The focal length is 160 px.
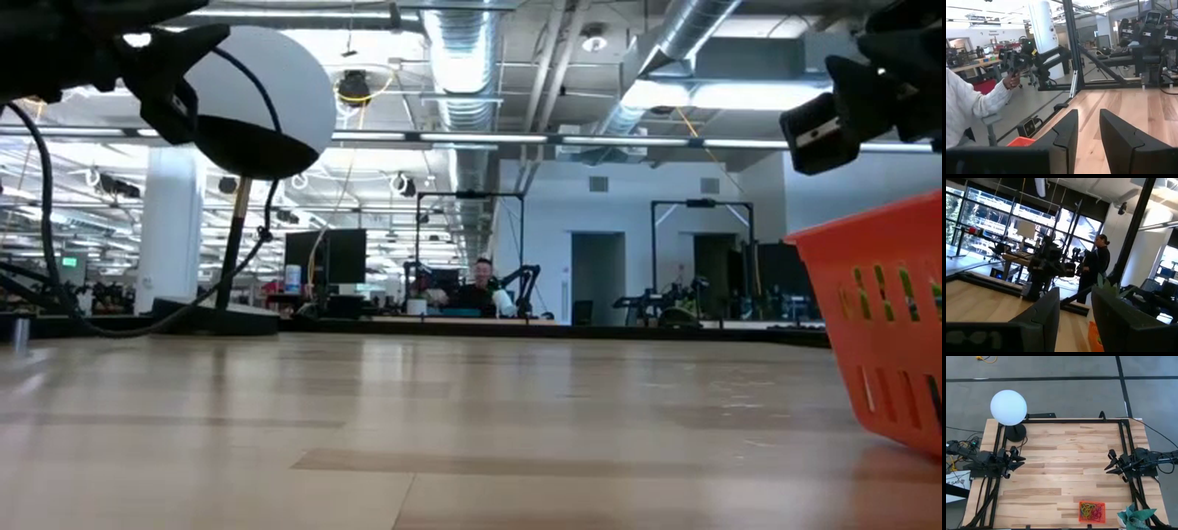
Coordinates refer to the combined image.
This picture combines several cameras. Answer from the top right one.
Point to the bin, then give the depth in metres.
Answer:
[1021,141], 0.370 metres

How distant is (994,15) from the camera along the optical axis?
446.1 centimetres

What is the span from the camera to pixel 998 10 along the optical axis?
4446 mm

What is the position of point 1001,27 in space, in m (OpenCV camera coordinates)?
(-1.699, -1.668, 4.565)

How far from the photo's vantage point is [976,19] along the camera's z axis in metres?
4.390

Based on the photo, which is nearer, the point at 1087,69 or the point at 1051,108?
the point at 1051,108

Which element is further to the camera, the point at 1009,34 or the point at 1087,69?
the point at 1009,34

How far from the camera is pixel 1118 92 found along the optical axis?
687 millimetres

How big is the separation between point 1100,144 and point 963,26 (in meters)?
5.083

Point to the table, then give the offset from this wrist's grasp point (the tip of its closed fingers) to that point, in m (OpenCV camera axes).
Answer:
(1170,111), offset (0.312, 0.055, 0.344)

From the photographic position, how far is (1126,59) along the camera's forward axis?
1.145 m

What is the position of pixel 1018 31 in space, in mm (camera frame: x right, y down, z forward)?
(-1258, -1604, 4670)

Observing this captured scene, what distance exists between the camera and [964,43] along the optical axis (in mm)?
4363

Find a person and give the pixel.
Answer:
(948, 111)

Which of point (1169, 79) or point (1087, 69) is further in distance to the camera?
point (1087, 69)

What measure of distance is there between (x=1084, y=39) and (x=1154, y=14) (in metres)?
3.671

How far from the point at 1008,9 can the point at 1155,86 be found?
475.7 centimetres

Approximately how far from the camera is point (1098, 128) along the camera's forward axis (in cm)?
45.0

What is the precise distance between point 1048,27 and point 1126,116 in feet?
11.792

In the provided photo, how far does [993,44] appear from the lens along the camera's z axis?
4.596 meters
